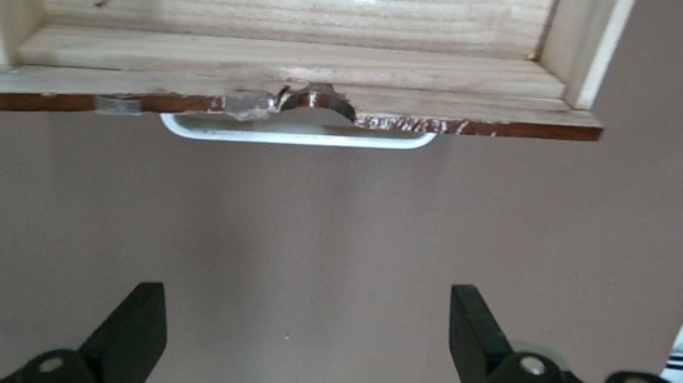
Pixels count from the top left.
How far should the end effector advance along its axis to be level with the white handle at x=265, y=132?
12.7 cm
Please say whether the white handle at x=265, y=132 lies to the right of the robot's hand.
Nope
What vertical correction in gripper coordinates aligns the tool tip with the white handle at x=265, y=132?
5.1 cm up
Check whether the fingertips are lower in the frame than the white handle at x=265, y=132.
Yep
